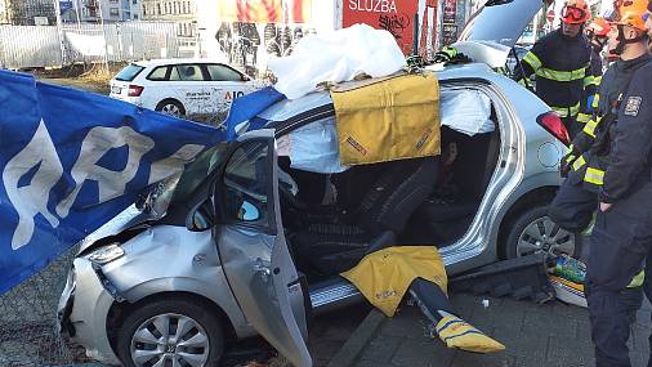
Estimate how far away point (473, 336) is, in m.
3.133
